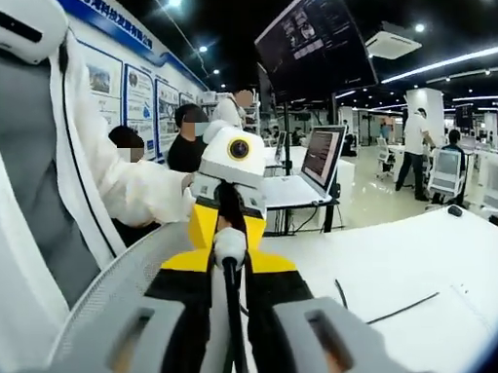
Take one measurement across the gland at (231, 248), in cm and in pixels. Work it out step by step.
Physical size ≈ 2.1 cm
Endpoints: (213, 248), (246, 248)
Size in the image = 246 - 213 = 33 px
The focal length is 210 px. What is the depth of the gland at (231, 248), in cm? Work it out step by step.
Depth = focal length × physical size / size in the image = 210 × 2.1 / 33 = 13.4 cm
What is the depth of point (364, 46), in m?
0.410
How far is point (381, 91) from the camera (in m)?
4.614
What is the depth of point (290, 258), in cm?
54.9
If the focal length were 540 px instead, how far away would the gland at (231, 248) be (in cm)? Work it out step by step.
Depth = focal length × physical size / size in the image = 540 × 2.1 / 33 = 34.4 cm
